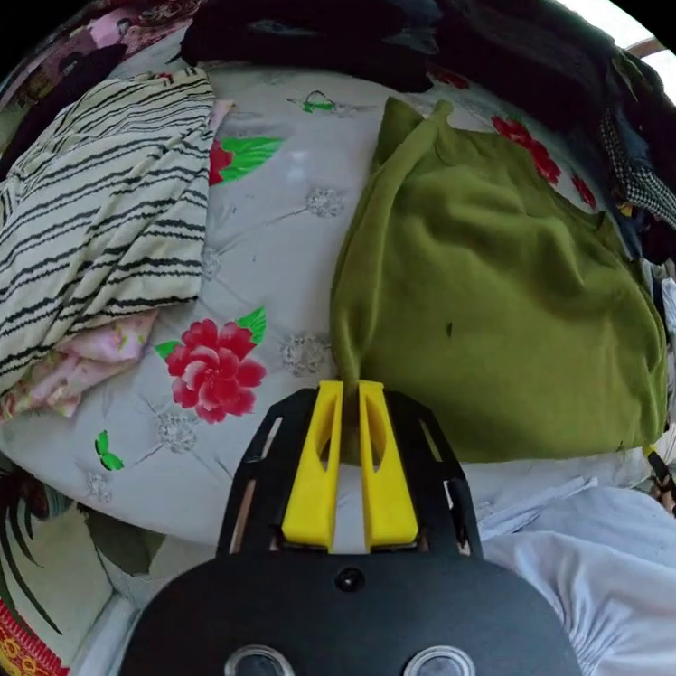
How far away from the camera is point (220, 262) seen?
0.664ft

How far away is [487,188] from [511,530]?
1.249 feet

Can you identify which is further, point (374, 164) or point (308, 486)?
point (374, 164)

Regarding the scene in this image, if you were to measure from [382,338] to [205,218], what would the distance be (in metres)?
0.179

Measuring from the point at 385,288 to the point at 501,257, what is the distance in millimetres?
116

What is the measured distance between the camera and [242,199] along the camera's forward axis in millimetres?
211

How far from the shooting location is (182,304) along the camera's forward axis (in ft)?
0.636

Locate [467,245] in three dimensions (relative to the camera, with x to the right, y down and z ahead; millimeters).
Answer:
(112, -86, 204)

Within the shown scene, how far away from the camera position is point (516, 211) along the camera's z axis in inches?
8.32

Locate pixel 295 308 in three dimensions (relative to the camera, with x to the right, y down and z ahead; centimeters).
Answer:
(-3.4, -2.4, 20.6)

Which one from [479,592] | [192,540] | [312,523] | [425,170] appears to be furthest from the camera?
[425,170]

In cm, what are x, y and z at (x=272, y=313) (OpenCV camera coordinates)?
(-5.3, -2.1, 20.3)

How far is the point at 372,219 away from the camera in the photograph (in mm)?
190

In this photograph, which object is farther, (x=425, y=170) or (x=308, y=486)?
(x=425, y=170)

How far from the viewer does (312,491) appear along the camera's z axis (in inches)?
2.57

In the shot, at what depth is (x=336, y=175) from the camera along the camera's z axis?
22.7 centimetres

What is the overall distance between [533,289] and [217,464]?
31.5 cm

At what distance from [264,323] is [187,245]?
9.0 cm

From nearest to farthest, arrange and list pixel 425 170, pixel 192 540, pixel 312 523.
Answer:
pixel 312 523
pixel 192 540
pixel 425 170

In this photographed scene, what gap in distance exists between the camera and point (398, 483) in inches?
2.63

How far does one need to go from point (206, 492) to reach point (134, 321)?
0.487 feet

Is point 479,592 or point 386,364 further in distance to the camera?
point 386,364

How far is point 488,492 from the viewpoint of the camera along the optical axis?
0.193 m
